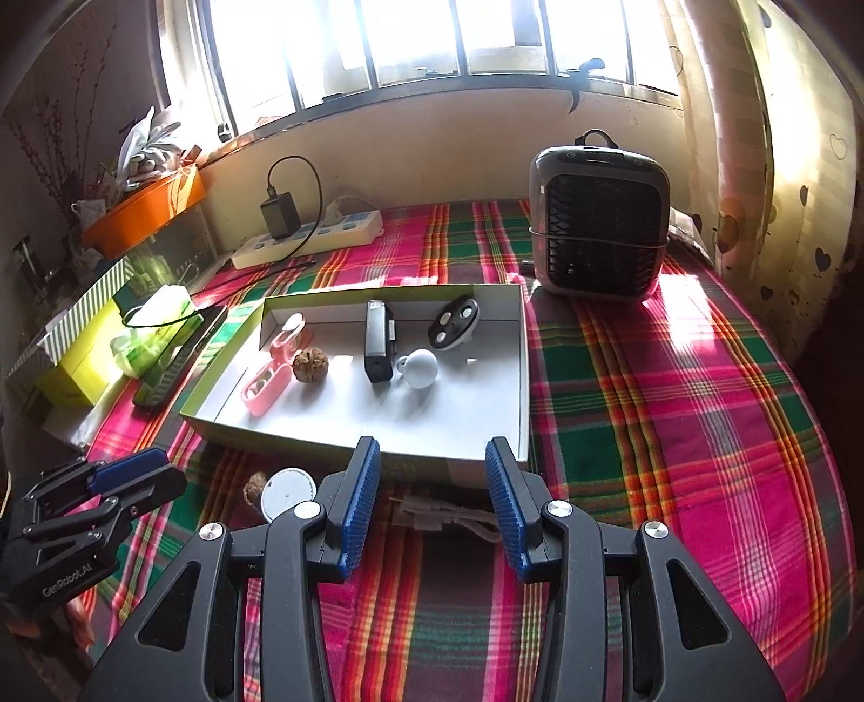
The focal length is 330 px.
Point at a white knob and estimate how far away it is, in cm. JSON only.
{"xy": [422, 369], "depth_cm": 21.7}
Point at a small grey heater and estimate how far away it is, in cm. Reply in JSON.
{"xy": [600, 222], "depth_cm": 21.2}
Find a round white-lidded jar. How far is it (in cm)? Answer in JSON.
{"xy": [287, 489], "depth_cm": 15.3}
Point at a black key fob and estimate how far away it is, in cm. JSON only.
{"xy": [454, 323], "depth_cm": 24.1}
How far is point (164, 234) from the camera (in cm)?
41.0
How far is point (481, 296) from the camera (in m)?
0.25
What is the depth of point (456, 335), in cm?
23.3
